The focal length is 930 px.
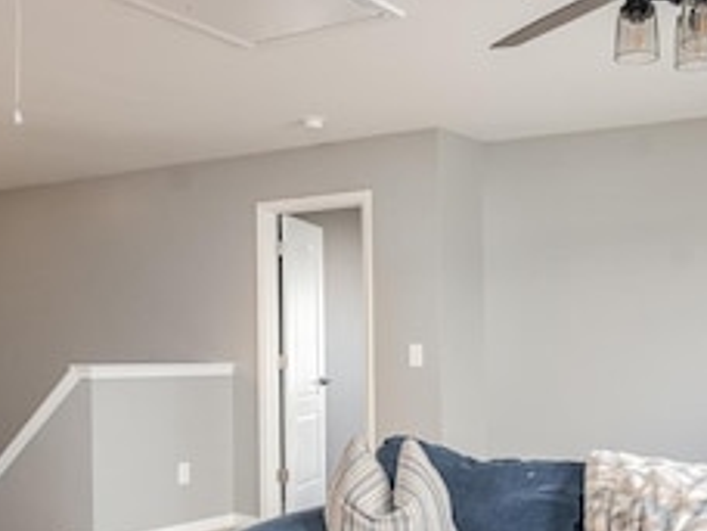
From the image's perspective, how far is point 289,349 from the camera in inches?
237

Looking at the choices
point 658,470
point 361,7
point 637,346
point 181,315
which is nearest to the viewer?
point 658,470

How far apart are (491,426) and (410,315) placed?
0.91 meters

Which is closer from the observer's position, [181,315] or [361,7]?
[361,7]

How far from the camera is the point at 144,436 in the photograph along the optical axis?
539 cm

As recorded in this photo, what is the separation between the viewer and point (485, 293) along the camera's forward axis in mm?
5686

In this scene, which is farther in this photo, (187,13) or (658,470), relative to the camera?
(187,13)

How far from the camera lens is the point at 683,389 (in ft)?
16.2

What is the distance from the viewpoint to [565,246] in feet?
17.8

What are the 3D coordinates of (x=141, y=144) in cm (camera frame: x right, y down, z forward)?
(-128, -71, 582)

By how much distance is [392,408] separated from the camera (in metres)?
5.35

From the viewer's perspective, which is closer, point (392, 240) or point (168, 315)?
point (392, 240)

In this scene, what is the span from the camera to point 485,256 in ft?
18.7

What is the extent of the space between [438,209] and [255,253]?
1336 millimetres

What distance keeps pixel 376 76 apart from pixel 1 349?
462 cm

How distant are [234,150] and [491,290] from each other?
6.02 ft

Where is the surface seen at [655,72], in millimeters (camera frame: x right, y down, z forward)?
(1359, -844, 4199)

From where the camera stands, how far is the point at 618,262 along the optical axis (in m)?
5.21

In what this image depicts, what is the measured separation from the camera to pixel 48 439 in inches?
208

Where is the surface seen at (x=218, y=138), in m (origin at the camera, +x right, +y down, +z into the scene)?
(-0.78, -0.73, 5.63)

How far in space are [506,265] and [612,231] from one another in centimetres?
68

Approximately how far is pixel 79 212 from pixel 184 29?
3.65 metres

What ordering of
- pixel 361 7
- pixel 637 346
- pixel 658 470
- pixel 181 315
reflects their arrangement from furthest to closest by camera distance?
pixel 181 315, pixel 637 346, pixel 361 7, pixel 658 470
